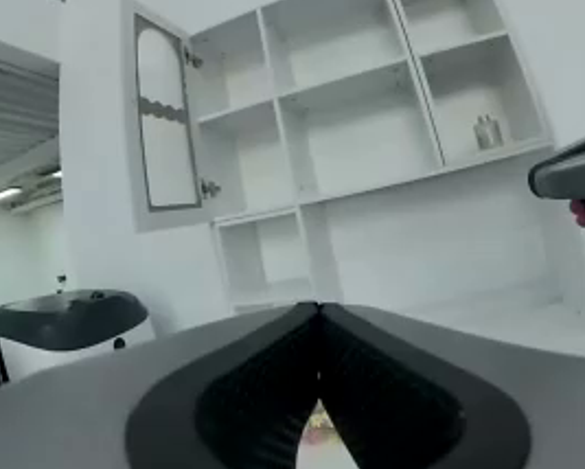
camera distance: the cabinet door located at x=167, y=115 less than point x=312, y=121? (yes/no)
yes
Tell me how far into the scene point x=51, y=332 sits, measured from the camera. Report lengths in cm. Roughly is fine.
approx. 89 cm
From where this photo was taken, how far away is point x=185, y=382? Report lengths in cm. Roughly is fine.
approx. 6 cm
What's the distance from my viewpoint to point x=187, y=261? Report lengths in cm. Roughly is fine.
approx. 134 cm
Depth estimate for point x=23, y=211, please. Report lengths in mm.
approx. 4465 mm
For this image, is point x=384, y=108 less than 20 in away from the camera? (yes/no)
no
